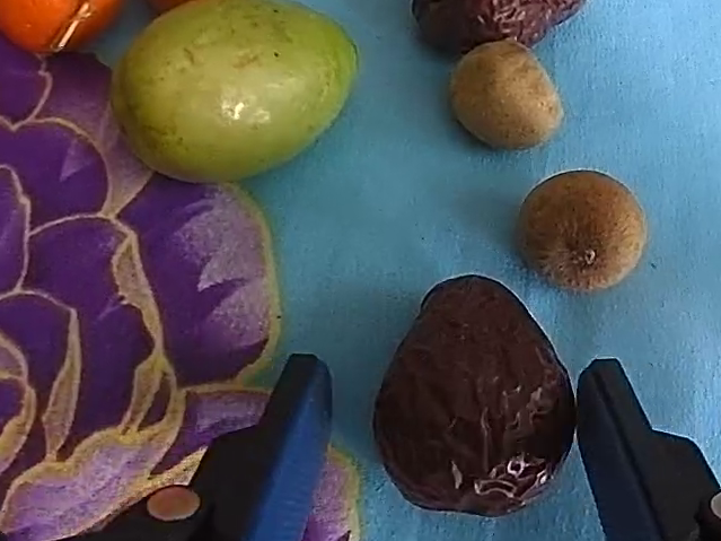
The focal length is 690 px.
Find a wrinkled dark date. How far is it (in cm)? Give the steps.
Pixel: (473, 398)
Endpoints: (392, 359), (567, 453)
Span in the image = sqrt((567 - 392)^2 + (453 - 359)^2) = 199 px
Real span ≈ 3.3 cm
Distance = focal length * real span / span in the image = 690 * 3.3 / 199 = 11.4 cm
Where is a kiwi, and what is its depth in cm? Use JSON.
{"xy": [583, 228], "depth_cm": 13.6}
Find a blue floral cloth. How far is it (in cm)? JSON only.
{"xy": [719, 28], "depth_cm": 21.0}
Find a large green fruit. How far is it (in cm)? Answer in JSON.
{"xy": [236, 87], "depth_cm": 12.0}
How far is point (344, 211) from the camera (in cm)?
14.4
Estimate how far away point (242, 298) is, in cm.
12.8
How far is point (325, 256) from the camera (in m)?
0.137
